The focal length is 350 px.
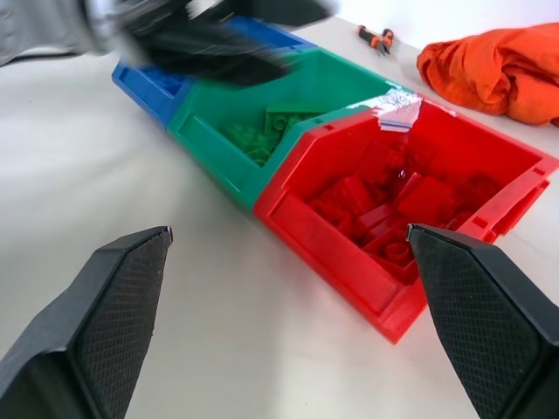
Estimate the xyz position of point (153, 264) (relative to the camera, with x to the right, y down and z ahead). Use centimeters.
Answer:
(-3.0, 1.4, 8.7)

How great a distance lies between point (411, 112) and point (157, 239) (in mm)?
278

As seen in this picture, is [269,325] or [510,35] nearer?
[269,325]

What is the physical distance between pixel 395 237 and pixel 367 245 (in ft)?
0.070

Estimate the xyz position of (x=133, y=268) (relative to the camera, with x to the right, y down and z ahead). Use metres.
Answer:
(-0.030, 0.013, 0.075)

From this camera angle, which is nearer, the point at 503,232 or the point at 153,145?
the point at 503,232

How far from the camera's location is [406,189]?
259 mm

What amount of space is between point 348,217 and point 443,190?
7.3cm

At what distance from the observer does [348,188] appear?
254 millimetres

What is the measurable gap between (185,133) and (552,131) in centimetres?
50.6

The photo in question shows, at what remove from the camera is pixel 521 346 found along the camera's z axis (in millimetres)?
59

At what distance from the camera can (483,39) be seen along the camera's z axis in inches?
18.67

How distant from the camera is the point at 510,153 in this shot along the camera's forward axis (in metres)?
0.268

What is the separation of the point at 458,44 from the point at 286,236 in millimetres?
474

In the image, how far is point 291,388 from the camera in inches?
7.31

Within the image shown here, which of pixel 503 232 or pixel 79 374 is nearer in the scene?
pixel 79 374

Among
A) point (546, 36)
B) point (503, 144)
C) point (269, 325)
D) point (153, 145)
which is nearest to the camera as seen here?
point (269, 325)

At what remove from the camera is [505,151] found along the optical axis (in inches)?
10.63

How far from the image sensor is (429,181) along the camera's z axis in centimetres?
25.4

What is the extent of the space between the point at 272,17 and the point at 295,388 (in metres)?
0.224

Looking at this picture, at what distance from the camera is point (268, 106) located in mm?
342

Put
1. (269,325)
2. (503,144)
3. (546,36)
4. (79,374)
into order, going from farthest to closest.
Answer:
(546,36)
(503,144)
(269,325)
(79,374)

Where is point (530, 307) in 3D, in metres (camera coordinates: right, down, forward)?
(0.046, 0.018, 0.060)
